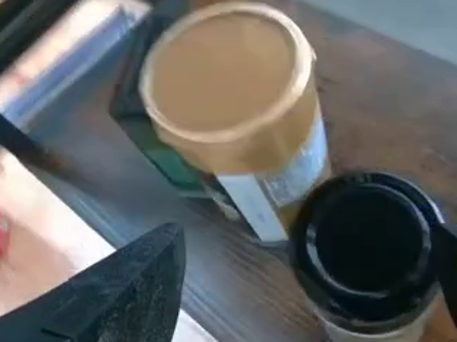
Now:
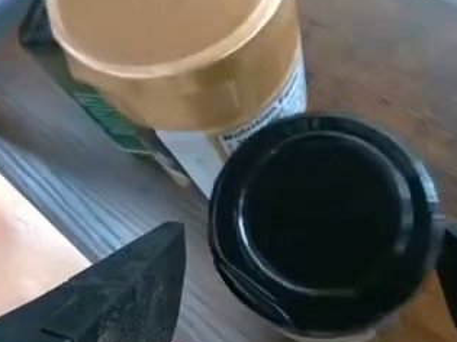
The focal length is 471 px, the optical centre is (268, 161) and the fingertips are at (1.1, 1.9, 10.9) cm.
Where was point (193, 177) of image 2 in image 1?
[243, 211]
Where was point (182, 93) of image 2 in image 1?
[237, 149]
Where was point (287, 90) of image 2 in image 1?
[313, 141]
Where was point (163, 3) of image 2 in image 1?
[223, 88]
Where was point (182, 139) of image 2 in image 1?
[235, 181]
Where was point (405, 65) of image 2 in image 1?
[409, 113]
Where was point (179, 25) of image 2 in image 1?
[234, 103]
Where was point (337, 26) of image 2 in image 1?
[349, 83]
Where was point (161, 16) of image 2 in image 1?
[222, 97]
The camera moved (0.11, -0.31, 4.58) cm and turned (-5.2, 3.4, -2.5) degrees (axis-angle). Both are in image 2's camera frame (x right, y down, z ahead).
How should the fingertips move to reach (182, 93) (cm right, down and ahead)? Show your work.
In image 1: (237, 149)
Lens distortion: small
Without the rotation = (237, 149) rotated by (5.2, -3.4, 2.5) degrees = (210, 104)
Parallax in x = 210 - 182 = 28 px
Pixels from centre = 210 - 268 = -58 px
Depth = (focal length × move right - pixels from centre × move ahead) / parallax = (471 × 0.11 - (-58) × 4.58) / 28 = (51.81 - (-265.64)) / 28 = 317.45 / 28 = 11.3 cm
Right of the camera = (x - centre x) × depth / focal length = (182 - 268) × 11.3 / 471 = -2.1 cm
Down from the camera = (y - centre y) × depth / focal length = (93 - 161) × 11.3 / 471 = -1.6 cm
From the fingertips = (right, down, depth) - fingertips = (-2.1, -1.6, 11.3) - (1.1, 1.9, 10.9) = (-3.2, -3.5, 0.4) cm
Would the fingertips close on that exact spot? no
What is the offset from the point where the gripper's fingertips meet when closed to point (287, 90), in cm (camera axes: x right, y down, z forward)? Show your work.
In image 1: (313, 141)
Lens distortion: small
Without the rotation = (313, 141) rotated by (5.2, -3.4, 2.5) degrees = (287, 99)
Parallax in y = 99 - 90 = 9 px, too small to triangulate
Depth by eye ≈ 12.8 cm
Right of the camera = (x - centre x) × depth / focal length = (287 - 268) × 12.8 / 471 = 0.5 cm
Down from the camera = (y - centre y) × depth / focal length = (90 - 161) × 12.8 / 471 = -1.9 cm
From the fingertips = (right, down, depth) - fingertips = (0.5, -1.9, 12.8) - (1.1, 1.9, 10.9) = (-0.6, -3.8, 1.9) cm
Would the fingertips close on that exact spot? no
